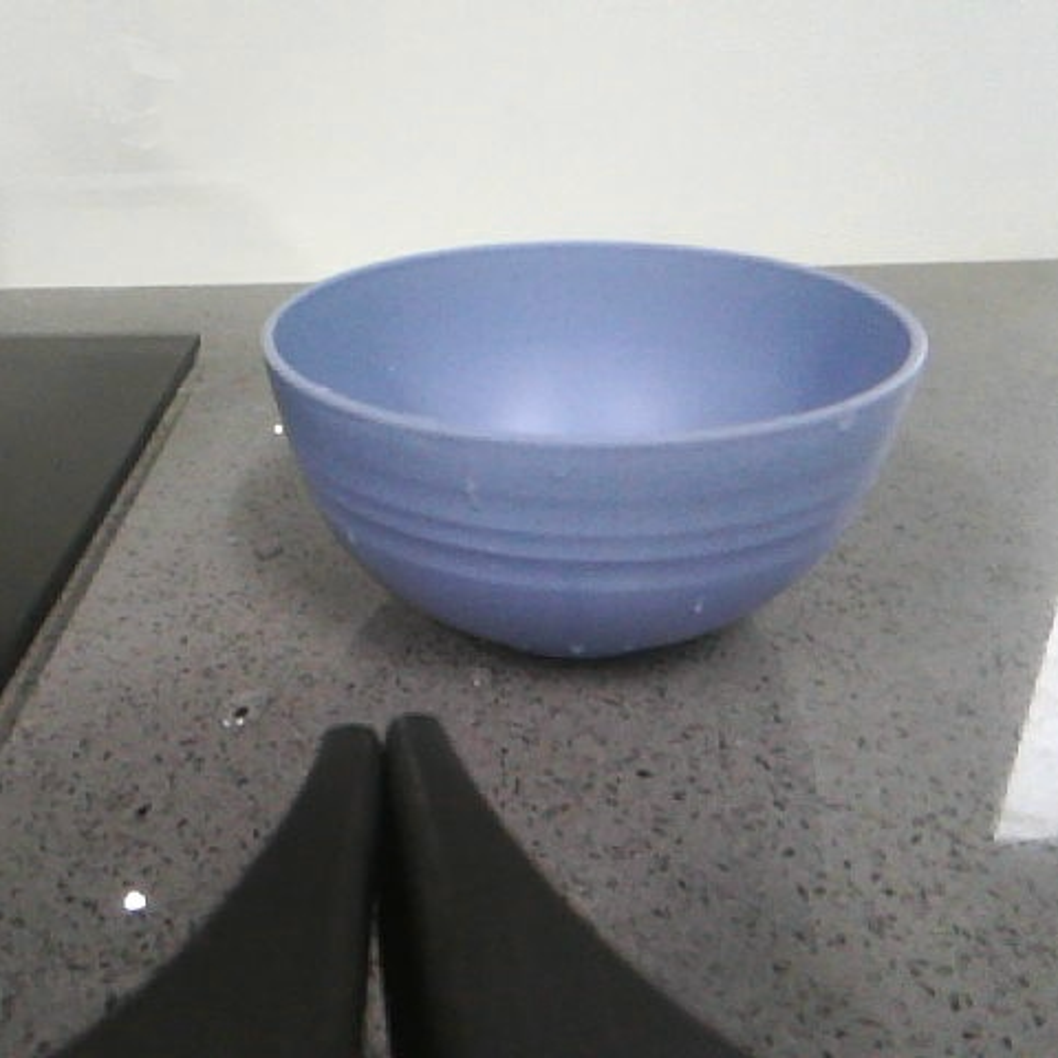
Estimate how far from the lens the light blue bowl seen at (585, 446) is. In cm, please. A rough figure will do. 19cm
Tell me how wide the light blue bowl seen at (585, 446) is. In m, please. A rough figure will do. 0.12m
